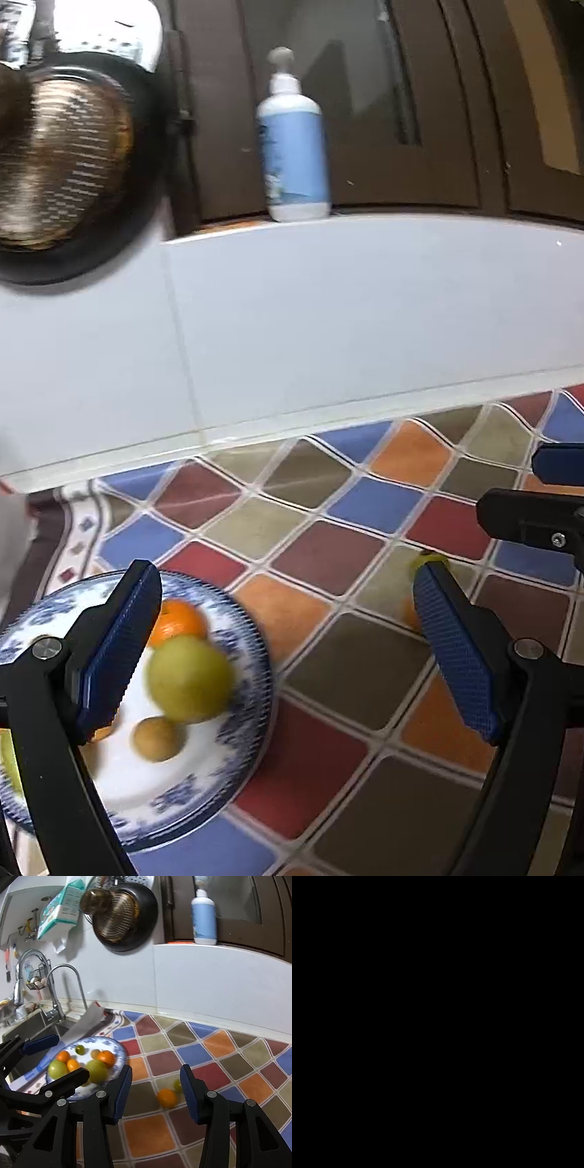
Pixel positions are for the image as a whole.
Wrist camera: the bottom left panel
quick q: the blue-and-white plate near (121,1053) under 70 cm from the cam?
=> yes
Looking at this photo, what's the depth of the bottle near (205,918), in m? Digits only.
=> 0.236
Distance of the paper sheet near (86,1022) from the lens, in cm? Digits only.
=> 44.4
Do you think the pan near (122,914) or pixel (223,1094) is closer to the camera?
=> pixel (223,1094)
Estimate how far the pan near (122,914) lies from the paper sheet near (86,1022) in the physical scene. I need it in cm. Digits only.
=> 35.2
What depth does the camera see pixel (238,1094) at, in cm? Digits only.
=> 19.4
